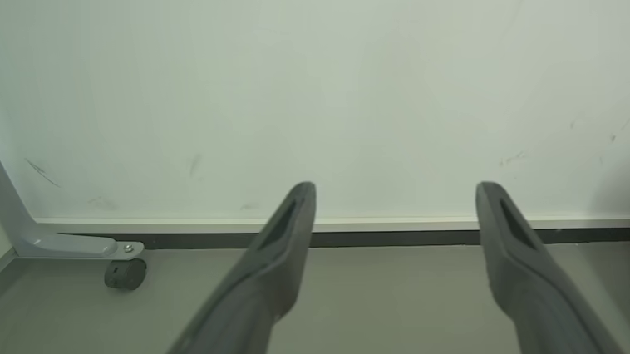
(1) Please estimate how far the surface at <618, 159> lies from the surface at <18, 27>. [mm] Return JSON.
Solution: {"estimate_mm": 1023}
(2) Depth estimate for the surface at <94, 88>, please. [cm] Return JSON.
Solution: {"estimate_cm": 69.1}
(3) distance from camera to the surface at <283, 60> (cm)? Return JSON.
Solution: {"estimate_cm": 64.3}
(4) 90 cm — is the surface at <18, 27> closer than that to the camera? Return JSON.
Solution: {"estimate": true}
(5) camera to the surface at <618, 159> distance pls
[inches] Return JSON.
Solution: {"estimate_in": 26.5}
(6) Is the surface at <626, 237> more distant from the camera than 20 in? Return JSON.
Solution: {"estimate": true}
